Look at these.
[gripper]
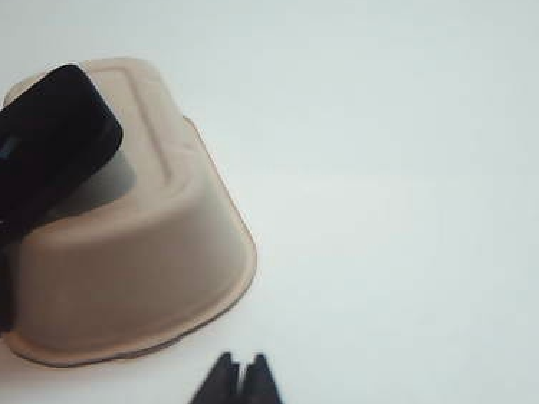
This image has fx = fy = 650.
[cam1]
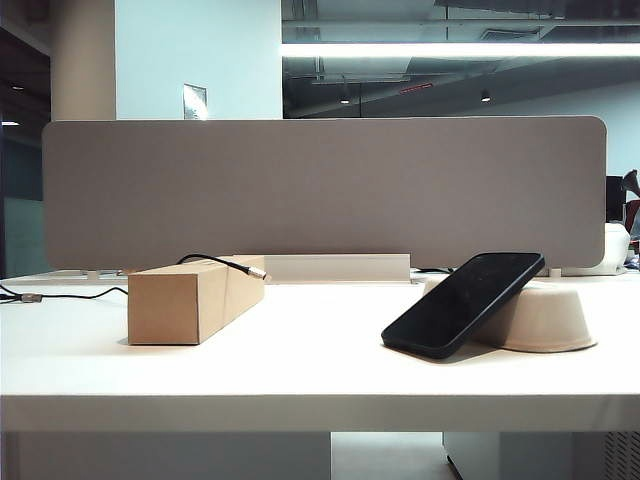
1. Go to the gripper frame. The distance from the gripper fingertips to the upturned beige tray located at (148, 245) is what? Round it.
Estimated at 18 centimetres.
